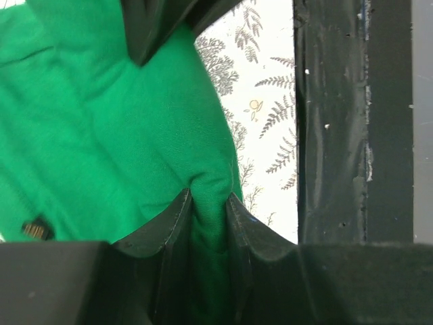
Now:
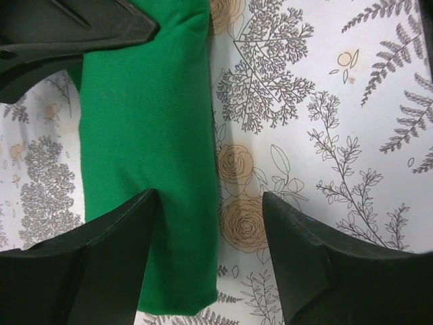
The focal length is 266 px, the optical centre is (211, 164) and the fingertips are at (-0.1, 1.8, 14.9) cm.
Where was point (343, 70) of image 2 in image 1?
[252, 111]
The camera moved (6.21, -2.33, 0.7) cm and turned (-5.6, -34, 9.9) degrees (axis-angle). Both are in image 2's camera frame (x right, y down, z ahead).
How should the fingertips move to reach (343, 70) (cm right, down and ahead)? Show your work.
Match in image 1: (252, 111)
Lens distortion: small
Without the rotation = (252, 111) rotated by (5.6, 34, -9.9) degrees = (442, 34)
Disparity in x = 442 - 343 = 99 px
Pixels from centre = 442 - 211 = 231 px
Depth = (focal length * move right - pixels from centre * move ahead) / disparity = (266 * 6.21 - 231 * 0.7) / 99 = (1651.86 - 161.7) / 99 = 1490.16 / 99 = 15.1 cm
Right of the camera = (x - centre x) * depth / focal length = (343 - 211) * 15.1 / 266 = 7.5 cm
Down from the camera = (y - centre y) * depth / focal length = (70 - 164) * 15.1 / 266 = -5.3 cm
Offset = (right, down, depth) - fingertips = (7.5, -5.3, 15.1) - (-0.1, 1.8, 14.9) = (7.6, -7.1, 0.2) cm
Is that point where the fingertips would close? no
